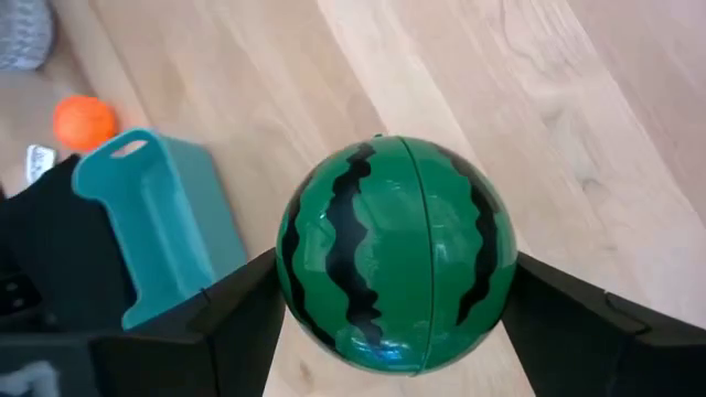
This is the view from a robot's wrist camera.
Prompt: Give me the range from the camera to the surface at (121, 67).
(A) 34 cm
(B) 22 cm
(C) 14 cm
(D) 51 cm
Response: (A) 34 cm

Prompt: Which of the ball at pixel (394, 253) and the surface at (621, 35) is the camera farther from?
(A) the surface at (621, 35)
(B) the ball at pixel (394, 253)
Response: (A) the surface at (621, 35)

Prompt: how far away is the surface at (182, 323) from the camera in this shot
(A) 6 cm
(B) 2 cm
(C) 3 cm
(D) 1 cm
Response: (A) 6 cm

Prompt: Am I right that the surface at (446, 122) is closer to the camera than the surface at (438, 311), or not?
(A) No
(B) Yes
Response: (A) No

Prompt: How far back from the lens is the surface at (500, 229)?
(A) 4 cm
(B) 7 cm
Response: (B) 7 cm

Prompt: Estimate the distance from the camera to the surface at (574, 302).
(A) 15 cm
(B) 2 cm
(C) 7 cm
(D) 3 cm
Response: (C) 7 cm

